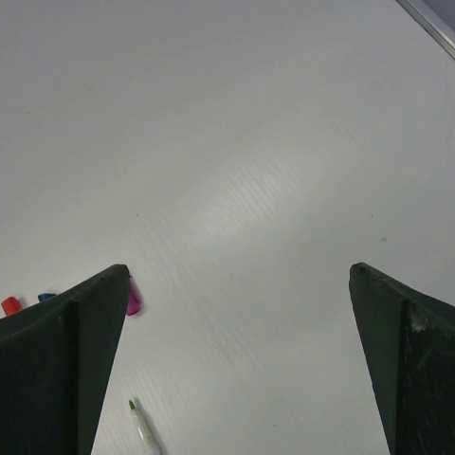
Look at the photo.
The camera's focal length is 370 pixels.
Operator: Depth to the red cap, please.
A) 190 mm
B) 512 mm
C) 312 mm
D) 115 mm
Robot: C
Operator: How far apart sideways are the gripper tips and the red cap, and in what direction?
A) right: 192 mm
B) left: 192 mm
Robot: B
